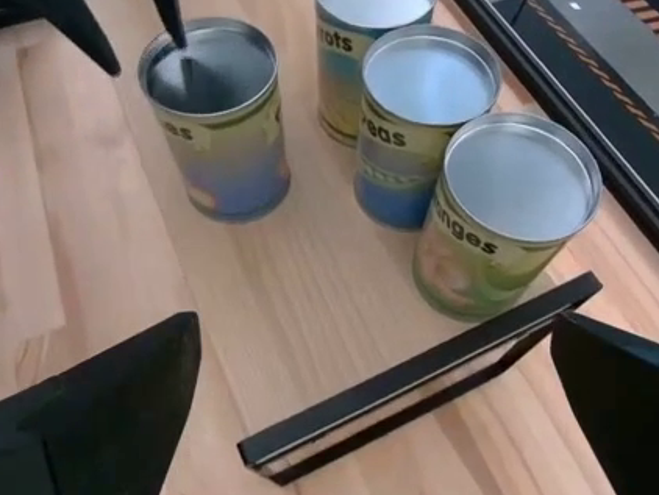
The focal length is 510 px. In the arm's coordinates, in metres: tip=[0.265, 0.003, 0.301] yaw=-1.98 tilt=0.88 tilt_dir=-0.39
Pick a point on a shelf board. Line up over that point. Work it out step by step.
Shelf board: at (406, 375)
Where the gripper would land: (355, 474)
Offset right in the picture ≈ 0.022 m
Offset up in the picture ≈ 0.028 m
Picture right, in the arm's axes = (cos(yaw), sin(yaw)) = (cos(-1.98), sin(-1.98)) = (-0.398, -0.917)
Picture up, in the arm's axes = (-sin(yaw), cos(yaw)) = (0.917, -0.398)
Move = offset right × picture right + offset up × picture up = 0.022 × (-0.398, -0.917) + 0.028 × (0.917, -0.398) = (0.017, -0.031) m
Goal = tip + move = (0.265, 0.003) + (0.017, -0.031) = (0.282, -0.028) m
Length of the move = √(0.017² + (-0.031)²) = 0.035 m
Lined up before the move (within 0.02 m)? 0.035 ≥ 0.02, so no
